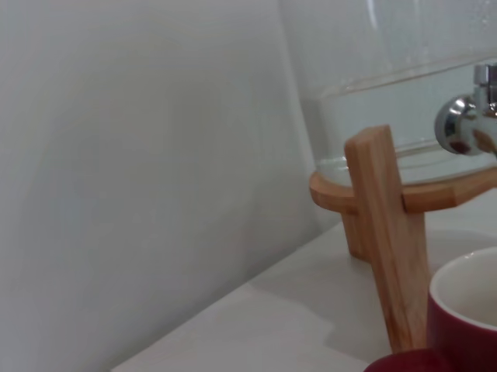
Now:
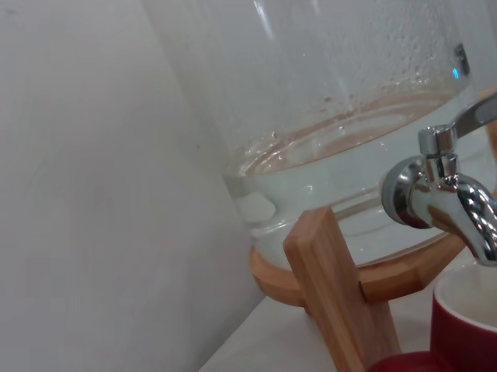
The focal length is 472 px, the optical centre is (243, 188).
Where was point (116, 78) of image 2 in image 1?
[217, 18]
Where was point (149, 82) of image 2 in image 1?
[244, 27]
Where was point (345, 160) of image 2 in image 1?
[409, 90]
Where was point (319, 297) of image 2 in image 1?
[366, 192]
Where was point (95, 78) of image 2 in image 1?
[201, 15]
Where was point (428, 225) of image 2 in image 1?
[470, 148]
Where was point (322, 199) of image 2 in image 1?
[383, 123]
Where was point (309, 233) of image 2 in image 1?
[367, 138]
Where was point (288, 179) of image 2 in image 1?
[356, 103]
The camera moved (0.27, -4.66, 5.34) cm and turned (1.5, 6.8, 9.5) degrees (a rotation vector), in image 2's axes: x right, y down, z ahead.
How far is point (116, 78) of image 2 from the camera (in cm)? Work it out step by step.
In image 1: (217, 18)
Lens distortion: small
Without the rotation = (217, 18) rotated by (-1.5, -6.8, -9.5) degrees = (134, 40)
Disparity in y = 40 − 78 = -38 px
Pixels from centre = 40 − 188 = -148 px
Depth = (focal length × move down − pixels from centre × move ahead) ÷ disparity = (472 × (-4.66) − (-148) × 5.34) ÷ (-38) = (-2199.52 − (-790.32)) ÷ (-38) = -1409.2 ÷ (-38) = 37.1 cm
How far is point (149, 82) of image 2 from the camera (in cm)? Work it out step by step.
In image 1: (244, 27)
Lens distortion: small
Without the rotation = (244, 27) rotated by (-1.5, -6.8, -9.5) degrees = (162, 46)
Disparity in y = 46 − 82 = -36 px
Pixels from centre = 46 − 188 = -142 px
Depth = (focal length × move down − pixels from centre × move ahead) ÷ disparity = (472 × (-4.66) − (-142) × 5.34) ÷ (-36) = (-2199.52 − (-758.28)) ÷ (-36) = -1441.24 ÷ (-36) = 40.0 cm
